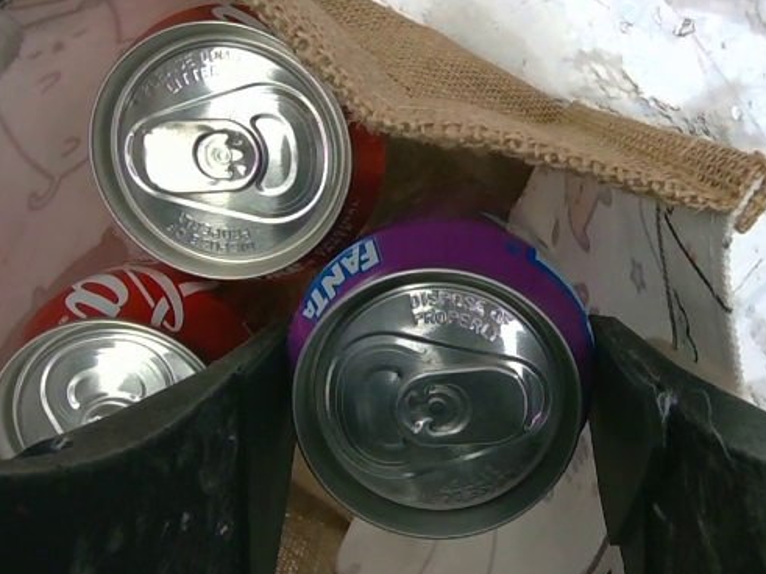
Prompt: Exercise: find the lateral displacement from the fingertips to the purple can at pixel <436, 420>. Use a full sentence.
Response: To line the gripper up with the purple can at pixel <436, 420>, it needs to move 0.1 cm to the left.

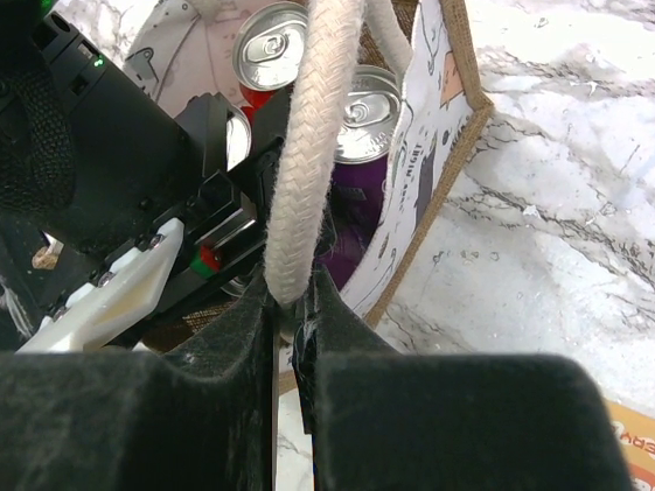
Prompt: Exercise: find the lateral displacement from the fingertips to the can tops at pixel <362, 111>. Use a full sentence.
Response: To line the gripper up with the can tops at pixel <362, 111>, it needs to move 3.2 cm to the right.

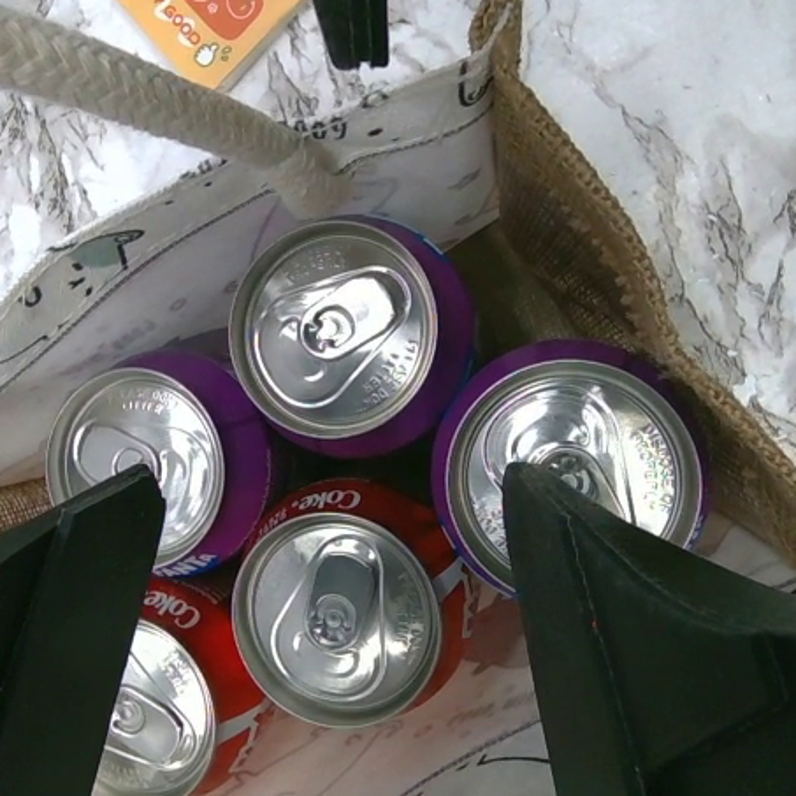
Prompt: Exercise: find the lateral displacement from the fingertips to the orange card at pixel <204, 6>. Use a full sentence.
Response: To line the gripper up with the orange card at pixel <204, 6>, it needs to move 5.9 cm to the left.

